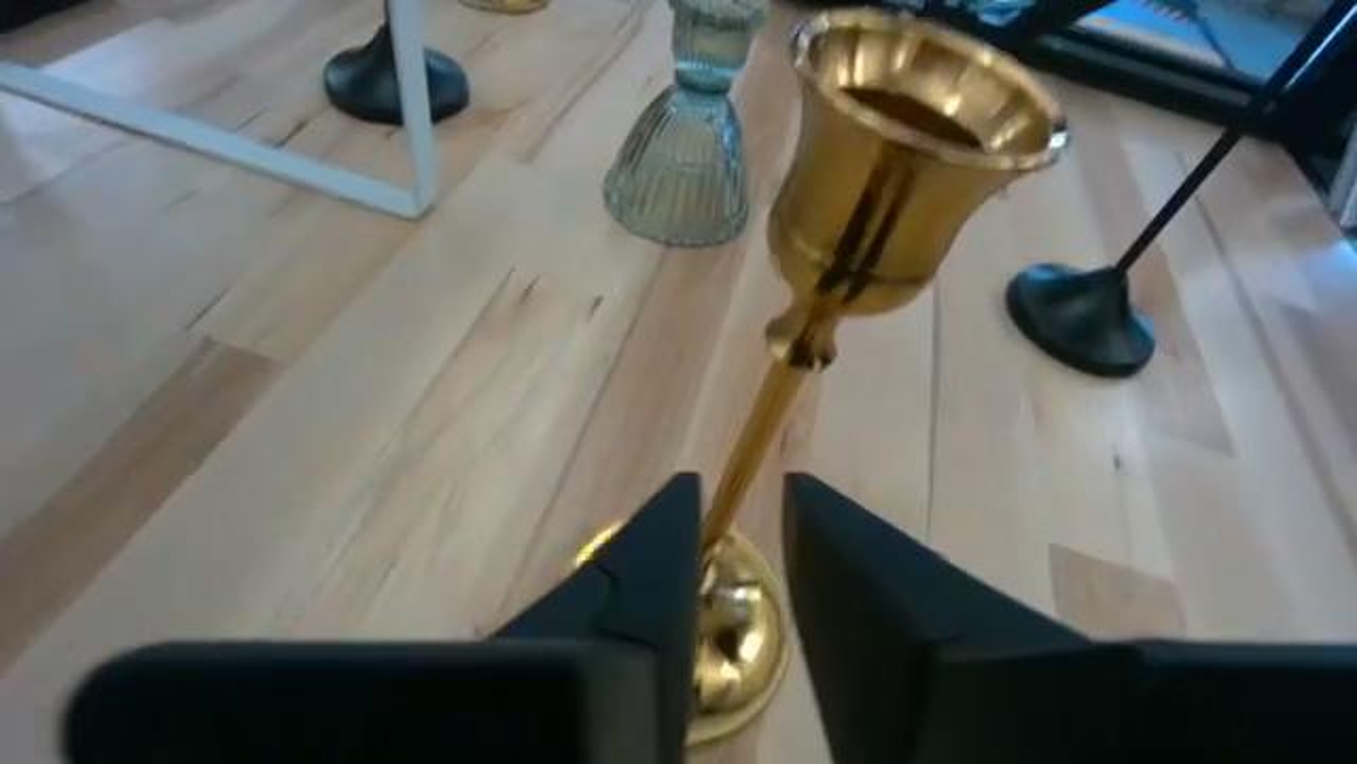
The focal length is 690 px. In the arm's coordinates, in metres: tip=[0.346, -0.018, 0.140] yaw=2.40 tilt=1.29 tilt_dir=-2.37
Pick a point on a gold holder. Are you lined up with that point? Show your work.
Gold holder: pixel (929, 117)
Going straight down, the gripper lands at: (746, 508)
Error right in the image ~ 0.009 m
Error up in the image ~ 0.015 m
Image right, in the arm's axes = (cos(yaw), sin(yaw)) = (cos(2.40), sin(2.40)) = (-0.737, 0.675)
Image up, in the arm's axes = (-sin(yaw), cos(yaw)) = (-0.675, -0.737)
Move = error right * image right + error up * image up = 0.009 * (-0.737, 0.675) + 0.015 * (-0.675, -0.737) = (-0.017, -0.005) m
Goal = tip + move = (0.346, -0.018) + (-0.017, -0.005) = (0.329, -0.023) m
Distance to move = sqrt((-0.017)**2 + (-0.005)**2) = 0.018 m
Lined up (within 0.02 m)? 0.018 < 0.02, so yes
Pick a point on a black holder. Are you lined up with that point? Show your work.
Black holder: pixel (361, 71)
Going straight down, the gripper lands at: (746, 508)
Error right in the image ~ -0.170 m
Error up in the image ~ 0.293 m
Image right, in the arm's axes = (cos(yaw), sin(yaw)) = (cos(2.40), sin(2.40)) = (-0.737, 0.675)
Image up, in the arm's axes = (-sin(yaw), cos(yaw)) = (-0.675, -0.737)
Move = error right * image right + error up * image up = -0.170 * (-0.737, 0.675) + 0.293 * (-0.675, -0.737) = (-0.072, -0.331) m
Goal = tip + move = (0.346, -0.018) + (-0.072, -0.331) = (0.274, -0.349) m
Distance to move = sqrt((-0.072)**2 + (-0.331)**2) = 0.339 m
Lined up (within 0.02 m)? 0.339 >= 0.02, so no
